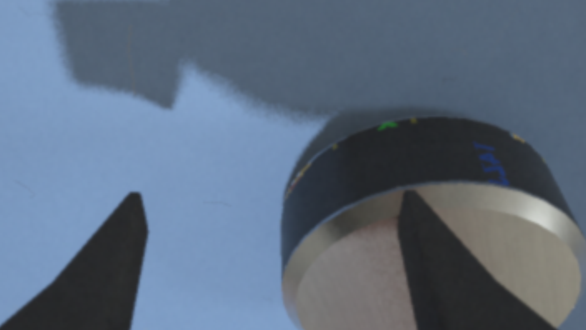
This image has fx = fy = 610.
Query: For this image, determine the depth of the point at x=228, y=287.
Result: Around 0.228 metres
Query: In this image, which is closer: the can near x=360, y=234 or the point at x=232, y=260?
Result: The can near x=360, y=234
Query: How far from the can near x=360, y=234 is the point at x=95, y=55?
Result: Around 0.084 metres
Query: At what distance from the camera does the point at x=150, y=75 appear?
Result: Around 0.163 metres
